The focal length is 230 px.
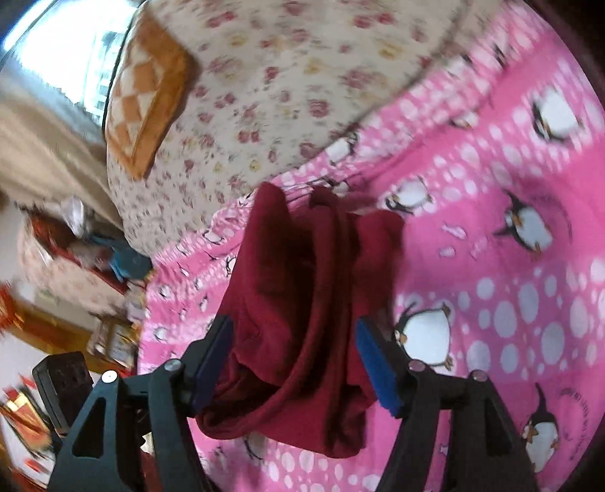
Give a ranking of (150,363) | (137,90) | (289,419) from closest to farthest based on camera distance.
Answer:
(289,419) < (137,90) < (150,363)

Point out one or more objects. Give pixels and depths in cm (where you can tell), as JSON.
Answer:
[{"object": "pink blanket", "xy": [511, 246]}, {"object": "garment", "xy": [303, 288]}, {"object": "orange checked cushion", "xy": [146, 98], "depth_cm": 30.5}]

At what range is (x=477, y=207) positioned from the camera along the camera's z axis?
0.445 ft

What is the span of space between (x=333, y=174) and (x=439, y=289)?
0.19 metres

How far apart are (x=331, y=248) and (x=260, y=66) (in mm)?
302

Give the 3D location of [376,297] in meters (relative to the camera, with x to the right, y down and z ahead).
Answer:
(0.063, 0.029, 0.163)

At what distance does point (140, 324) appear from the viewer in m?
0.73

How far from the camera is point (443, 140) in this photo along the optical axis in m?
0.17

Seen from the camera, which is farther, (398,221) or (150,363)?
(150,363)

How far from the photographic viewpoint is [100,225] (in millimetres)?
1103

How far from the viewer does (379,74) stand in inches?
7.11

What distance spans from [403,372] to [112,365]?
1871 mm

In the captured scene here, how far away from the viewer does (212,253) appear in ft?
1.72

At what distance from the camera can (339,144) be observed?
0.25 m

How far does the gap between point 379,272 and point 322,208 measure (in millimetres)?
74

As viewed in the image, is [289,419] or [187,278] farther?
[187,278]

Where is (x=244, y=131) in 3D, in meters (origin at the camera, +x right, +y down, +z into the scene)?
(-0.076, -0.203, 0.325)

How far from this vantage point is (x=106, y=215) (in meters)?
0.82
